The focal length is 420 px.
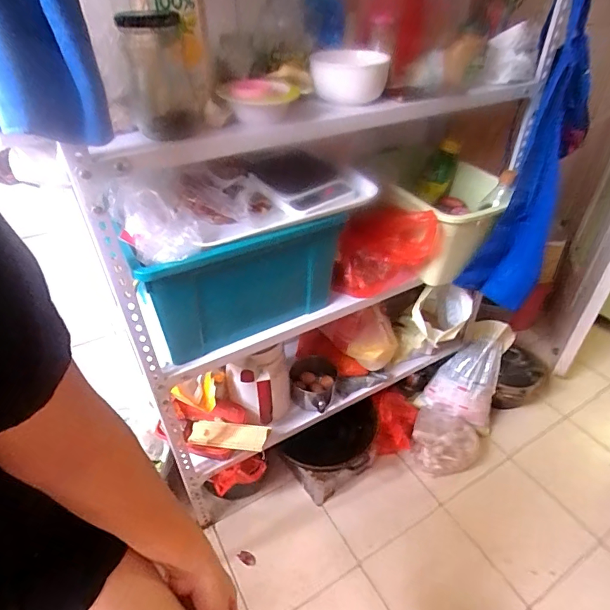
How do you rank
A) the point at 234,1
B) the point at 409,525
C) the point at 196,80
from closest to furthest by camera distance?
the point at 196,80
the point at 234,1
the point at 409,525

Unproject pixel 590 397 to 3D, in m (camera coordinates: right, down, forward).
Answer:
(1.026, 0.332, 1.520)

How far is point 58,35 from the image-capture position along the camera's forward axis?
1.417 feet

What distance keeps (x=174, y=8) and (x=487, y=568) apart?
1387 millimetres

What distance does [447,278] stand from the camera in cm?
107.8

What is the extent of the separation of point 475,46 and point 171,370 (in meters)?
0.853

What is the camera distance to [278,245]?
0.803 metres

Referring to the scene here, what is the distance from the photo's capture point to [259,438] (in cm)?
102.1

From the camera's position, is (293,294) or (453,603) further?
(453,603)

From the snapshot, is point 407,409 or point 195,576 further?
point 407,409

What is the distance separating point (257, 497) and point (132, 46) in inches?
46.19

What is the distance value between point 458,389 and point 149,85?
1.217 metres

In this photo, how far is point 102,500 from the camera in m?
0.361

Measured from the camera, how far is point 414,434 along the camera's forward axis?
133.7cm

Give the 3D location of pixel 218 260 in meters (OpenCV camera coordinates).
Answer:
(-0.156, -0.081, 0.761)

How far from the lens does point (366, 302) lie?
102.7 cm

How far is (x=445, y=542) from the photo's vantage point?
1169 millimetres

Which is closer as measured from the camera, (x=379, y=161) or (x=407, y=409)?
(x=379, y=161)

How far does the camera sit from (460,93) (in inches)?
33.33

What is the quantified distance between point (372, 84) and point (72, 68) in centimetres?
49.1

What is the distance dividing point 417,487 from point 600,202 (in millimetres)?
1110

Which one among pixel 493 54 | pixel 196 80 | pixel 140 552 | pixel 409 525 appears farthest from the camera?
pixel 409 525

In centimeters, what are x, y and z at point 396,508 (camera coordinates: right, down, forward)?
(27.0, 60.1, 124.5)
